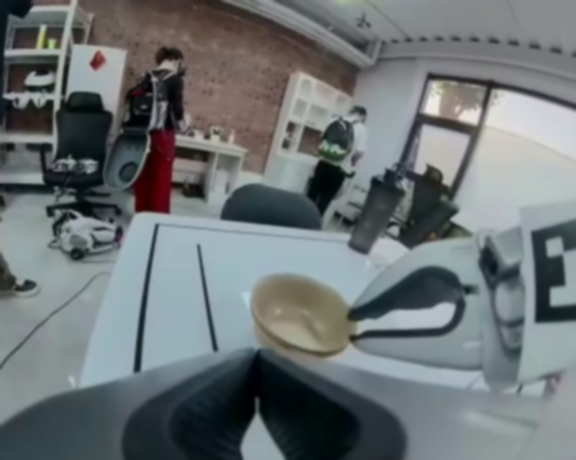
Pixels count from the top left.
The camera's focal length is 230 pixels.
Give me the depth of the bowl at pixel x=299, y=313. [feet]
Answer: About 0.9 feet.
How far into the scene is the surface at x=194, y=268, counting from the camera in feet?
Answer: About 1.0 feet.
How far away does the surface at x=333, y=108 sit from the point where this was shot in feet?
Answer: About 10.8 feet.
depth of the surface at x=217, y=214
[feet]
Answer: About 8.2 feet.
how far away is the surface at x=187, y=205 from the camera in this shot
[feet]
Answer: About 8.1 feet.
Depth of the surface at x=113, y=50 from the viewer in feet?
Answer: About 4.6 feet.
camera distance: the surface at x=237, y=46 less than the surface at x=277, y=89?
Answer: Yes.
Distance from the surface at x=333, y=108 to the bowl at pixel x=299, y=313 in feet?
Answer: About 12.0 feet.
